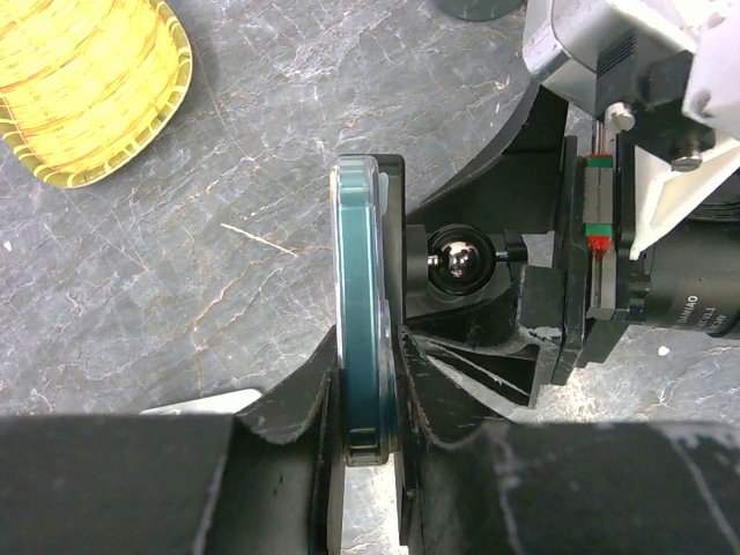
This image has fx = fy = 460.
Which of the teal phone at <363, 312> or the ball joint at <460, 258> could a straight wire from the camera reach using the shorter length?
The teal phone
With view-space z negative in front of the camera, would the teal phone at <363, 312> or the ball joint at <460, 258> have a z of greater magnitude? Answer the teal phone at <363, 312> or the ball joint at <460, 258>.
The ball joint
